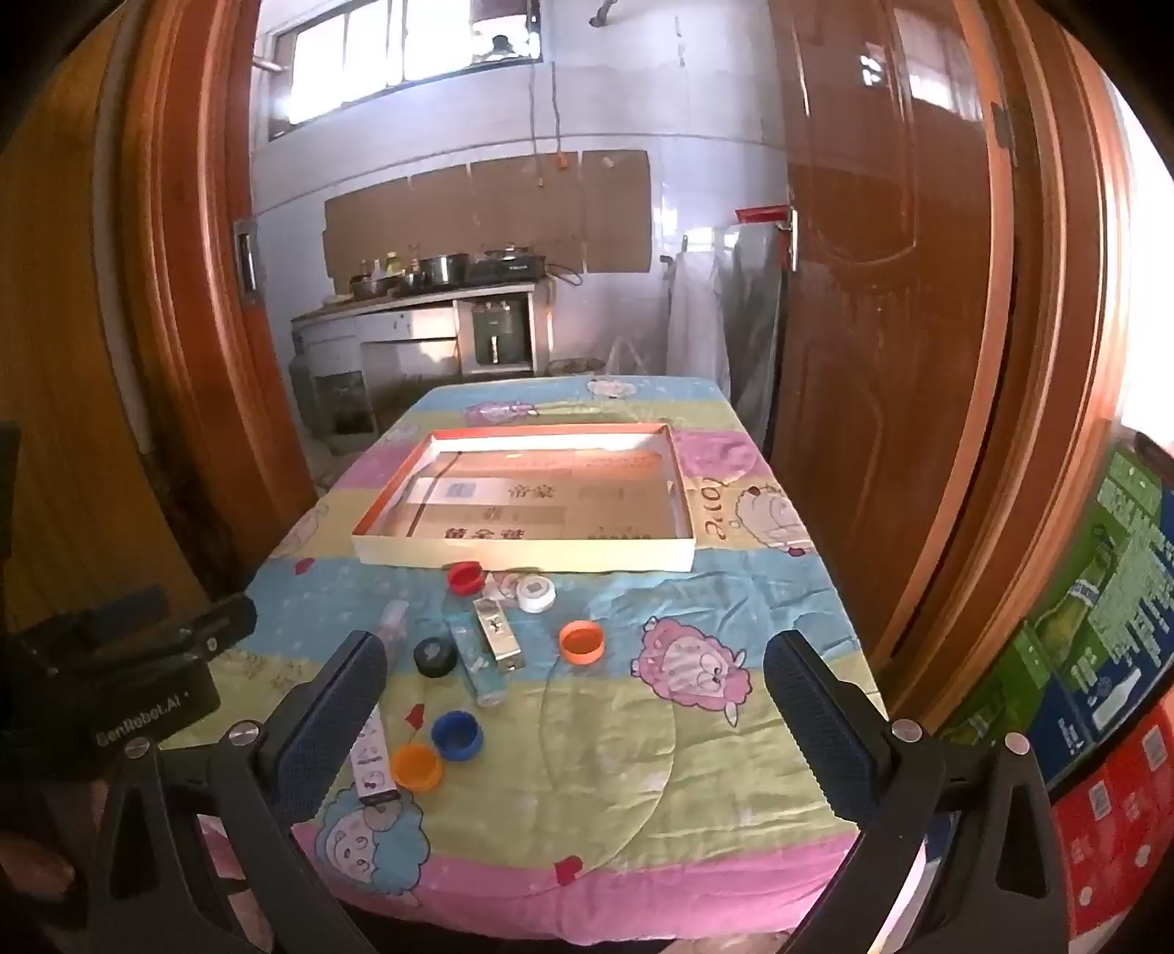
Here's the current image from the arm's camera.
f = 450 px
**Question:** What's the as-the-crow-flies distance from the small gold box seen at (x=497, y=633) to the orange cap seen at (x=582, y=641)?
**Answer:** About 5.8 cm apart.

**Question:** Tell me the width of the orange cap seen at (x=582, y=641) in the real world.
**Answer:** It's about 3.2 cm across.

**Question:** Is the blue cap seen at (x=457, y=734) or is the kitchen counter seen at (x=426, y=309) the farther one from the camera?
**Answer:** That's the kitchen counter.

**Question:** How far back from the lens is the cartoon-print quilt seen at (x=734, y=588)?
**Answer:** Looks like 34.0 cm.

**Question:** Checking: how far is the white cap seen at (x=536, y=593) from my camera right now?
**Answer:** Estimated at 33.3 cm.

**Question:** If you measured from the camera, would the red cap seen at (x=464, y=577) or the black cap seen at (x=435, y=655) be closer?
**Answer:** The black cap is closer to the camera.

